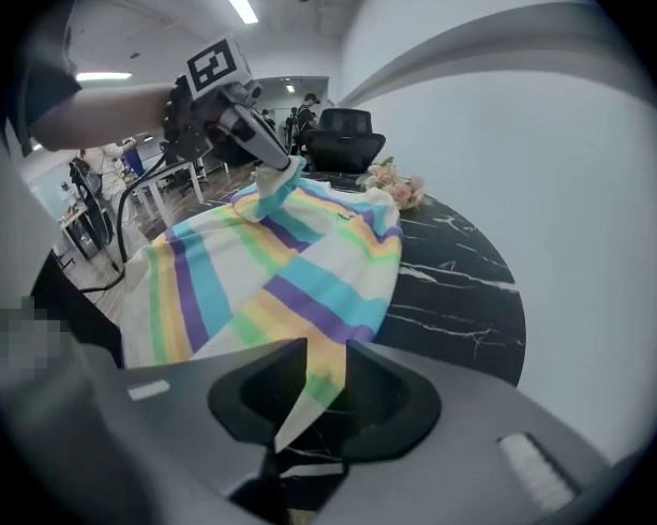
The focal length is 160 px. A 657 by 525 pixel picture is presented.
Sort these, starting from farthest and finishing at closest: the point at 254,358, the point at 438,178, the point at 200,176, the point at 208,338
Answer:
1. the point at 200,176
2. the point at 438,178
3. the point at 208,338
4. the point at 254,358

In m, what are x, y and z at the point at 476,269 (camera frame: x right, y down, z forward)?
(0.264, 0.013, 0.228)

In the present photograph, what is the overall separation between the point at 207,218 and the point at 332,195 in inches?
12.06

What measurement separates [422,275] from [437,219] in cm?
23.3

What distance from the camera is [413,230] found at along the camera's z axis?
0.305m

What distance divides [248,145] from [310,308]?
0.209 m

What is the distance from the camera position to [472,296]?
18.8 centimetres

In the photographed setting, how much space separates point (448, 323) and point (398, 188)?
29.8 cm

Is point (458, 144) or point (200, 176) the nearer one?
point (458, 144)

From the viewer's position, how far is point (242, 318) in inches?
6.10

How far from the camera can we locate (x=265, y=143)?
6.49 inches

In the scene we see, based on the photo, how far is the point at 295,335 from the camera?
0.473ft

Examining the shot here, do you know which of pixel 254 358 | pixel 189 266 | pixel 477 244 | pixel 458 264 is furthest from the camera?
pixel 477 244

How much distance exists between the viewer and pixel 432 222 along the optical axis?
0.339 m

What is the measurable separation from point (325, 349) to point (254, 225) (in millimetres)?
256

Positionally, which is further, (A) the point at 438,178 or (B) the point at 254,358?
(A) the point at 438,178

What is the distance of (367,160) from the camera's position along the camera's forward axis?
101.3 cm

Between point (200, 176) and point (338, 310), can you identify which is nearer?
point (338, 310)

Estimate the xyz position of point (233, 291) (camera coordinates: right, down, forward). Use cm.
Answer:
(-11.8, 3.7, 18.2)

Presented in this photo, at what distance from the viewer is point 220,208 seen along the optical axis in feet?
1.065

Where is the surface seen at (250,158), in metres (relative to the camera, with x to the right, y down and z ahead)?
(-0.106, -0.141, 0.183)

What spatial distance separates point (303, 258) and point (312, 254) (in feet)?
0.042

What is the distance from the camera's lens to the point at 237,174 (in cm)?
332.7
